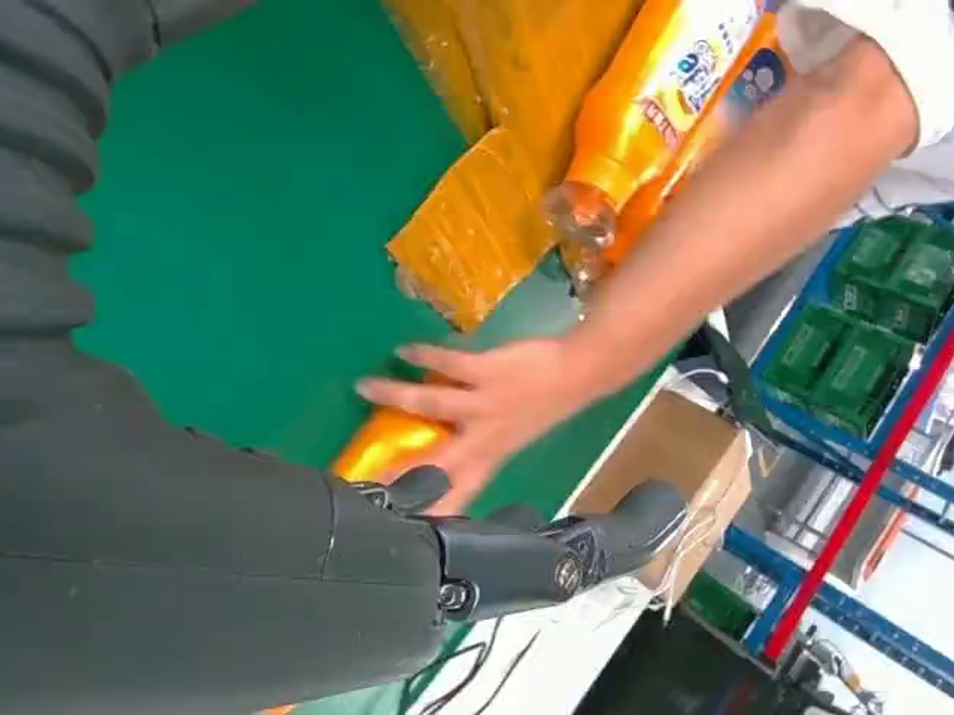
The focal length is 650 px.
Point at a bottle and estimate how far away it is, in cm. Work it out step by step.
Pixel: (673, 66)
Endpoints: (599, 80), (686, 135)
Span in the image = √((686 - 599)² + (135 - 80)²) = 103 px
Real span ≈ 7.7 cm
Depth = focal length × real span / span in the image = 650 × 7.7 / 103 = 48.6 cm
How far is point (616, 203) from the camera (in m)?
0.474
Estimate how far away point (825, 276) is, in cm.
261.0
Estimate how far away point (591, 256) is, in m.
0.563
